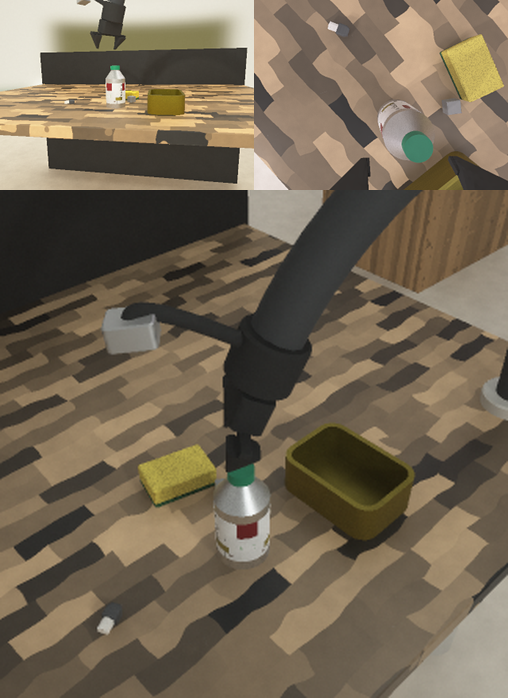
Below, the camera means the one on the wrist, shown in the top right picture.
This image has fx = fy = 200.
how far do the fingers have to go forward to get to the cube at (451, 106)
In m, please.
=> 0.156
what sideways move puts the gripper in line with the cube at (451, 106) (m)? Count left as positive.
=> -0.110
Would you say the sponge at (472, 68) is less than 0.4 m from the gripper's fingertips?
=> Yes.
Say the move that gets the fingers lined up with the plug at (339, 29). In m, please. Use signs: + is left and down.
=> [+0.068, -0.061]
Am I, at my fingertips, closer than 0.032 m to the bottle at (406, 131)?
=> No.
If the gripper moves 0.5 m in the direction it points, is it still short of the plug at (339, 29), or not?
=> No.
